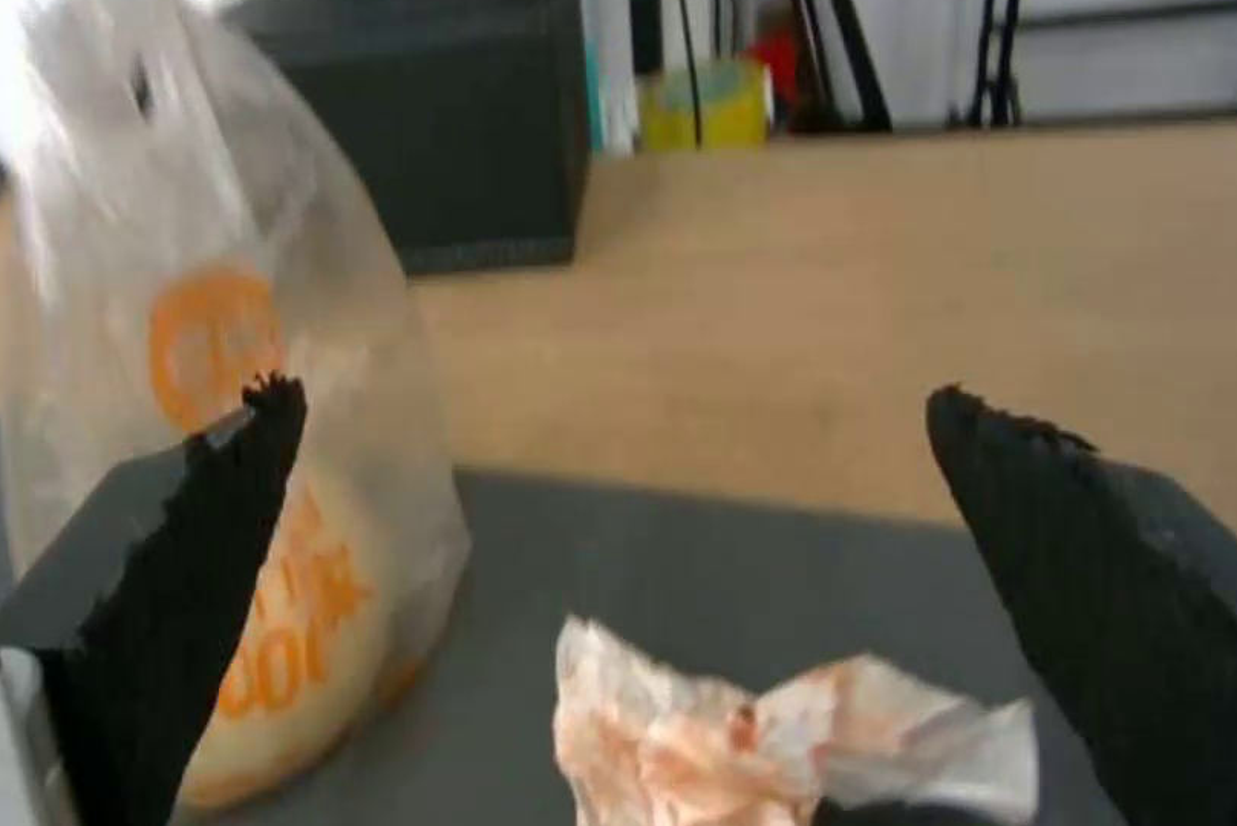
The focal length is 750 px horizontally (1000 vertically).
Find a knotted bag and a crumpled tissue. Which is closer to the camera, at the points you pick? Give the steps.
Knotted bag: pixel (354, 445), depth ≈ 18.1 cm
Crumpled tissue: pixel (766, 757), depth ≈ 14.8 cm
Compare the depths: 14.8 < 18.1
Closer: crumpled tissue
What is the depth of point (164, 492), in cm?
9.0
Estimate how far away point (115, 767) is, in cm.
7.7
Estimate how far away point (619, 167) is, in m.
0.456
